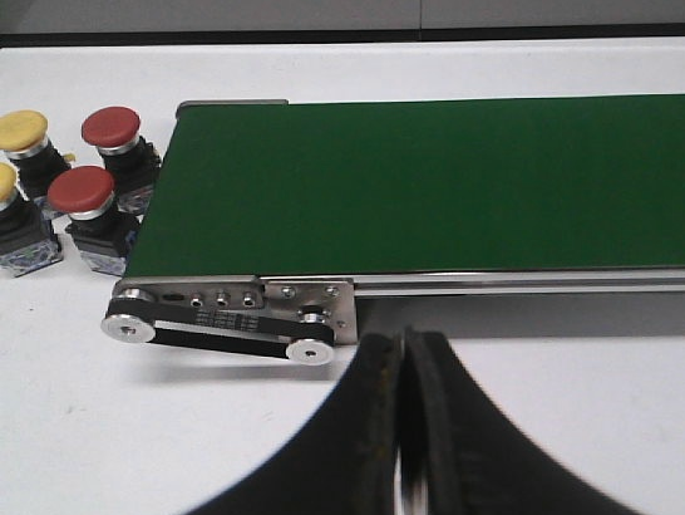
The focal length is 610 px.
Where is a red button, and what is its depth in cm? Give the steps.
Position in the image: (109, 127)
Opposite edges: (82, 127), (138, 127)
Size in the image = 138 - 82 = 56 px
Physical size ≈ 3.6 cm
Distance from the camera = focal length * physical size / size in the image = 610 * 3.6 / 56 = 39.2 cm
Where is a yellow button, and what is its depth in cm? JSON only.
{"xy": [23, 128], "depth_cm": 41.7}
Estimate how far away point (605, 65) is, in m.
0.573
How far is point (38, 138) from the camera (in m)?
0.419
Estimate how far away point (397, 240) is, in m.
0.359
